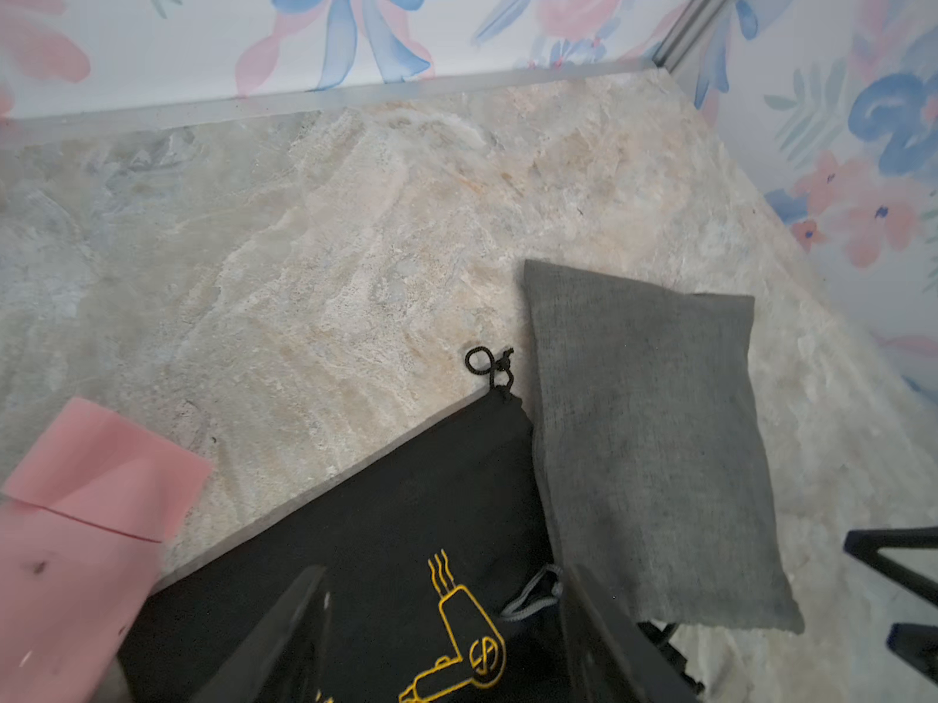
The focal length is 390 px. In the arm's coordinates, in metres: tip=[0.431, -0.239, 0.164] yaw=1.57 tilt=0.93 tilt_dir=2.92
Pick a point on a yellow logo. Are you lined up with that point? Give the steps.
Yellow logo: pixel (476, 665)
Spot straight below the gripper: (376, 564)
Error right in the picture ≈ 0.060 m
Error up in the picture ≈ -0.049 m
Picture right, in the arm's axes = (cos(yaw), sin(yaw)) = (cos(1.57), sin(1.57)) = (0.001, 1.000)
Picture up, in the arm's axes = (-sin(yaw), cos(yaw)) = (-1.000, 0.001)
Move = error right × picture right + error up × picture up = 0.060 × (0.001, 1.000) + (-0.049) × (-1.000, 0.001) = (0.049, 0.060) m
Goal = tip + move = (0.431, -0.239) + (0.049, 0.060) = (0.480, -0.179) m
Distance to move = √(0.049² + 0.060²) = 0.077 m
Lined up (within 0.02 m)? 0.077 ≥ 0.02, so no
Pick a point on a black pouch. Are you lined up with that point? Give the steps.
Black pouch: pixel (426, 538)
Spot straight below the gripper: (376, 564)
Error right in the picture ≈ 0.029 m
Error up in the picture ≈ 0.013 m
Picture right, in the arm's axes = (cos(yaw), sin(yaw)) = (cos(1.57), sin(1.57)) = (0.001, 1.000)
Picture up, in the arm's axes = (-sin(yaw), cos(yaw)) = (-1.000, 0.001)
Move = error right × picture right + error up × picture up = 0.029 × (0.001, 1.000) + 0.013 × (-1.000, 0.001) = (-0.013, 0.029) m
Goal = tip + move = (0.431, -0.239) + (-0.013, 0.029) = (0.418, -0.210) m
Distance to move = √((-0.013)² + 0.029²) = 0.032 m
Lined up (within 0.02 m)? 0.032 ≥ 0.02, so no
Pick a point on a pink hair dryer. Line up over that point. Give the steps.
Pink hair dryer: pixel (12, 631)
Spot straight below the gripper: (376, 564)
Error right in the picture ≈ -0.127 m
Error up in the picture ≈ -0.016 m
Picture right, in the arm's axes = (cos(yaw), sin(yaw)) = (cos(1.57), sin(1.57)) = (0.001, 1.000)
Picture up, in the arm's axes = (-sin(yaw), cos(yaw)) = (-1.000, 0.001)
Move = error right × picture right + error up × picture up = -0.127 × (0.001, 1.000) + (-0.016) × (-1.000, 0.001) = (0.016, -0.127) m
Goal = tip + move = (0.431, -0.239) + (0.016, -0.127) = (0.447, -0.366) m
Distance to move = √(0.016² + (-0.127)²) = 0.128 m
Already lined up (within 0.02 m)? 0.128 ≥ 0.02, so no
